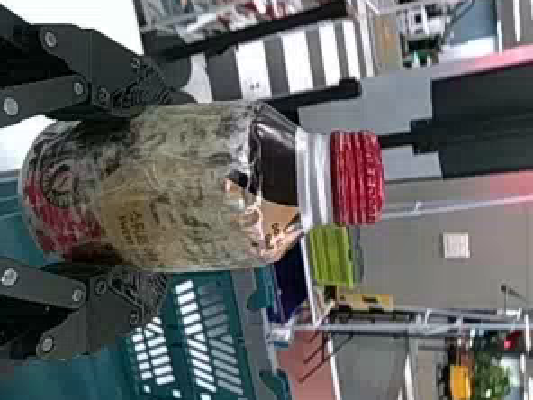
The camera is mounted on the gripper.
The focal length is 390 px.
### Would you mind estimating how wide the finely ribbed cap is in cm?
2.1 centimeters

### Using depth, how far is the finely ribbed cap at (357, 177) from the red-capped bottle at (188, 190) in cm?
6.2 centimeters

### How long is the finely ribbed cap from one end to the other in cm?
3.7 centimeters

